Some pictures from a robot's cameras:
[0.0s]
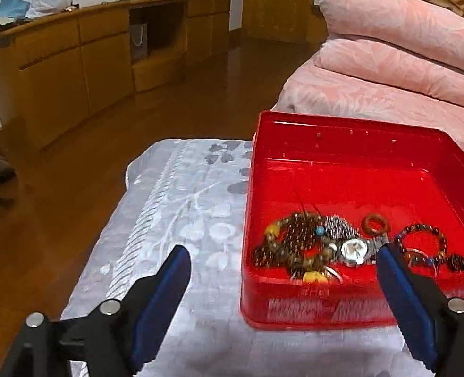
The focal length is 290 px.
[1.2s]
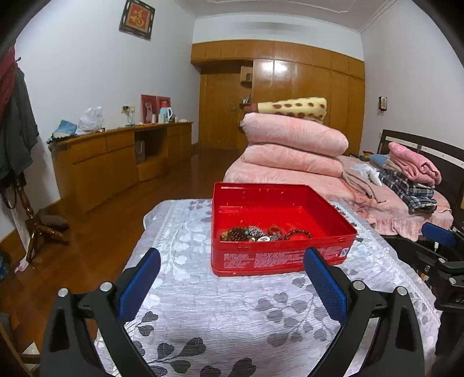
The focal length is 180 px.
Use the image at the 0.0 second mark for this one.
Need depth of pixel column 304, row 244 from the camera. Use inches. Close to 9 in.
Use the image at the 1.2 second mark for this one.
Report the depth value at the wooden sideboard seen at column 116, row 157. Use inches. Looks like 53 in.
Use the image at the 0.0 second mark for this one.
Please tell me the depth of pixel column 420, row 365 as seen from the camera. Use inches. The depth is 6 in.
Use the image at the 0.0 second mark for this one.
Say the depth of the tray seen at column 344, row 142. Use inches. Its depth is about 13 in.
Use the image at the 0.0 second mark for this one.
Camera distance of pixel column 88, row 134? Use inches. It's 56 in away.
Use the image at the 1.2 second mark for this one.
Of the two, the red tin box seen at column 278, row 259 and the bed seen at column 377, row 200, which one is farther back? The bed is the farther one.
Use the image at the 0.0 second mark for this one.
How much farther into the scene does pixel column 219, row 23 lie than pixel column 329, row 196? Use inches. Roughly 80 in farther from the camera.
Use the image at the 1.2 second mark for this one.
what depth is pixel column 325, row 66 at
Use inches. It's about 93 in away.
